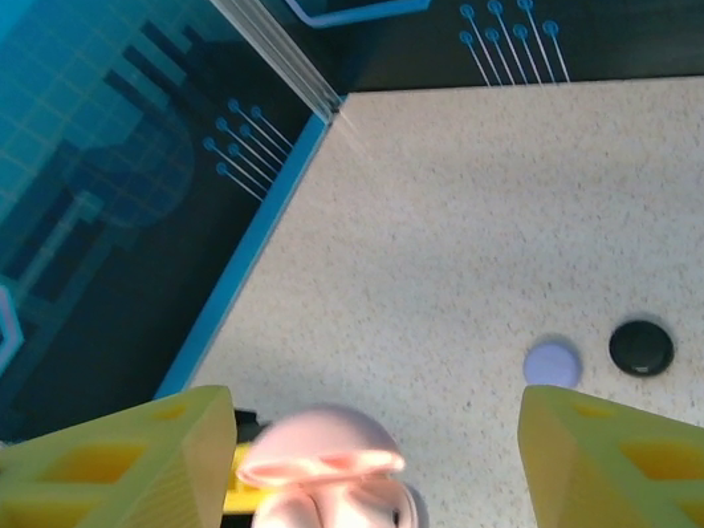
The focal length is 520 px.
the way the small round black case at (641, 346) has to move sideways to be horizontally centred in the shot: left.
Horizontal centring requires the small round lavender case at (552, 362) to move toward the left.
